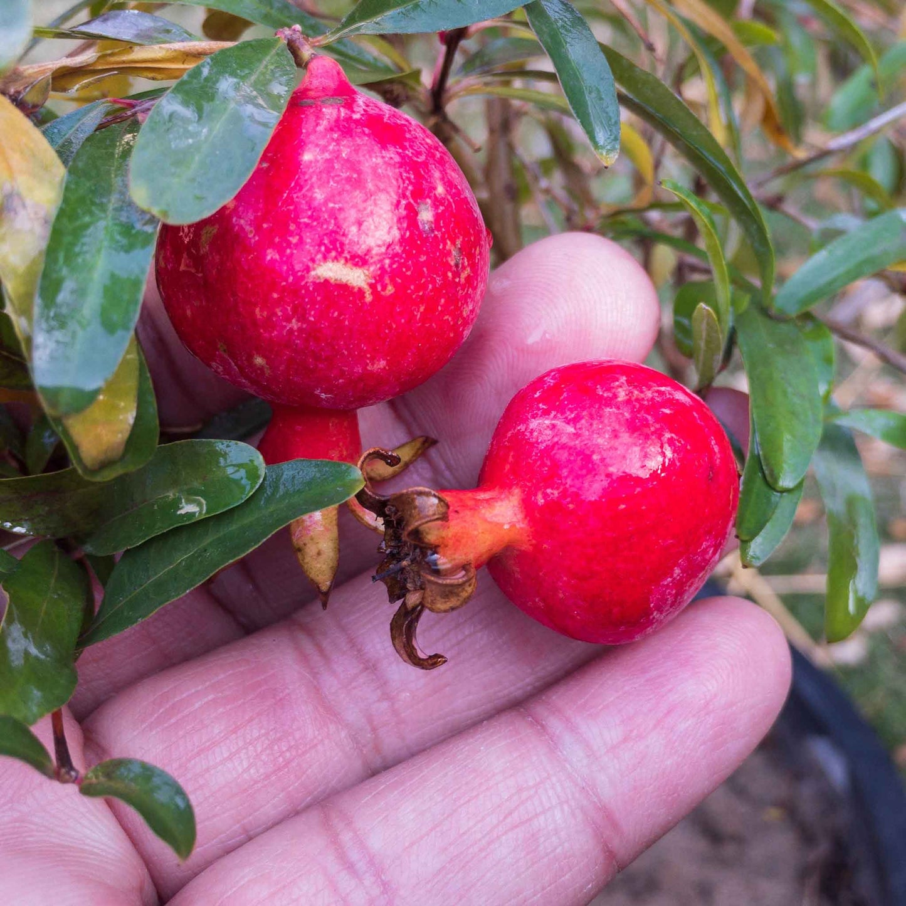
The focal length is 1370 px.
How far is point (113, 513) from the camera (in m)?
0.171
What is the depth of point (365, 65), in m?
0.187
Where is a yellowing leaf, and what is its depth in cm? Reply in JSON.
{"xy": [121, 63], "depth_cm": 16.1}
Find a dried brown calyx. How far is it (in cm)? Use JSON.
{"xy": [410, 555], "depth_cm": 16.8}
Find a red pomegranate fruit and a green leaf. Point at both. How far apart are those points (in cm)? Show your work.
Red pomegranate fruit: pixel (331, 277), depth ~ 15.3 cm
Green leaf: pixel (91, 276), depth ~ 14.0 cm
Gap in the image plane ~ 2.3 cm
Depth gap = 15.3 - 14.0 = 1.3 cm
Distance = sqrt(gap in the image plane**2 + depth gap**2) = sqrt(2.3**2 + 1.3**2) = 2.6 cm
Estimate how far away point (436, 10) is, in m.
0.163
